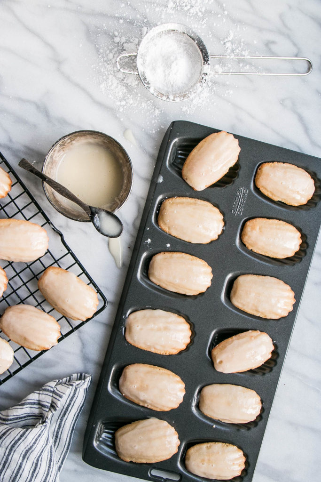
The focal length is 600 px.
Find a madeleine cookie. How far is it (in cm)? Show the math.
Location: (152, 386)
Endpoints: (120, 377), (183, 397)
Size in pixels = √((183 − 120)² + (397 − 377)²) = 66 px
Real size ≈ 7.0 cm
Depth = focal length × real size / size in pixels = 600 × 7.0 / 66 = 63.6 cm
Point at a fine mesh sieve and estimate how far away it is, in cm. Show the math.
Location: (184, 62)
Endpoints: (118, 60), (311, 67)
Size in pixels = √((311 − 118)² + (67 − 60)²) = 193 px
Real size ≈ 21.5 cm
Depth = focal length × real size / size in pixels = 600 × 21.5 / 193 = 66.8 cm
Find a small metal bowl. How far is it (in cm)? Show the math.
Location: (58, 156)
Endpoints: (45, 194), (121, 147)
Size in pixels = √((121 − 45)² + (194 − 147)²) = 89 px
Real size ≈ 9.6 cm
Depth = focal length × real size / size in pixels = 600 × 9.6 / 89 = 64.7 cm
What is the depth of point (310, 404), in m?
0.708
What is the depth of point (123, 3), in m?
0.693
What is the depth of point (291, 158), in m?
0.663
